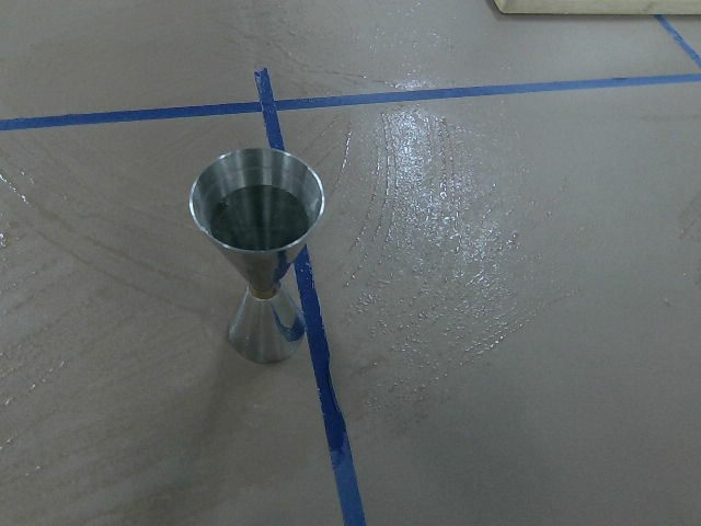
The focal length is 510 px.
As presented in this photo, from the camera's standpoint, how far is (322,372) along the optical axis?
0.272 metres

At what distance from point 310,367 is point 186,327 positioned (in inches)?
2.79

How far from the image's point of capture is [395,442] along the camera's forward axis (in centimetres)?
25.7

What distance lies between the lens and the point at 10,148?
0.326 meters

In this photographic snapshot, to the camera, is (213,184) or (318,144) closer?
(213,184)

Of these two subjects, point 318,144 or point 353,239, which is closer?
point 353,239

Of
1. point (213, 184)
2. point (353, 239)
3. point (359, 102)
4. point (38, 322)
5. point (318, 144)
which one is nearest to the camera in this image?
point (213, 184)

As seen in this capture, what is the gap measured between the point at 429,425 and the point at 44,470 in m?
0.184

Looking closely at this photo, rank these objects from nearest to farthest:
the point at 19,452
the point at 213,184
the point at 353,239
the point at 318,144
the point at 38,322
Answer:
the point at 213,184 → the point at 19,452 → the point at 38,322 → the point at 353,239 → the point at 318,144

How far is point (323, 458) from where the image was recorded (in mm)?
249

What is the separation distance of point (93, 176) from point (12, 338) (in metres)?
0.111

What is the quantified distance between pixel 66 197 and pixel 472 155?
27.2cm

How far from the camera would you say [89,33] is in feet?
1.287

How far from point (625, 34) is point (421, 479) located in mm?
454

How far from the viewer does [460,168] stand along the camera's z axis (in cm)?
36.2

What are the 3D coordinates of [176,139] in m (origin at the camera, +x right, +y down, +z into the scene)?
(-0.118, -0.086, 0.346)

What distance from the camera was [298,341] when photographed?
27.8 centimetres

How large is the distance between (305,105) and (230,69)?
6.7cm

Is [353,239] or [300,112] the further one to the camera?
[300,112]

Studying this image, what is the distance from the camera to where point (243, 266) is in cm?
19.8

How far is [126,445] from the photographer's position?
0.793ft

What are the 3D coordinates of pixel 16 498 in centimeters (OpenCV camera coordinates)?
(-14.9, 10.4, 22.5)

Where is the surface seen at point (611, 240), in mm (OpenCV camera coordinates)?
(176, -17, 343)
